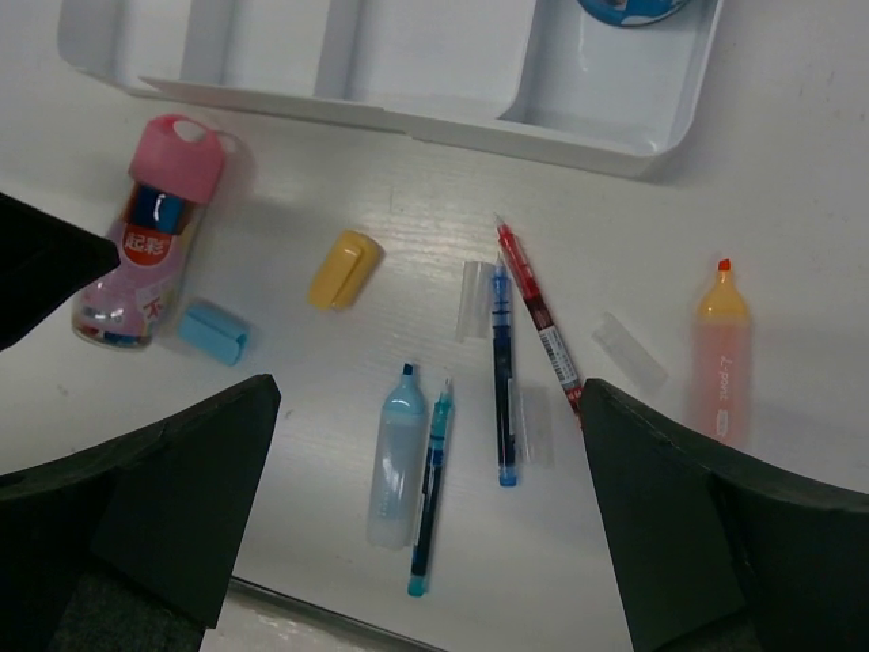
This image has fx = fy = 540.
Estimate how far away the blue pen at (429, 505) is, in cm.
30.5
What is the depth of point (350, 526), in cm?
30.8
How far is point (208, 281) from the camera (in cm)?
32.1
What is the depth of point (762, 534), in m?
0.064
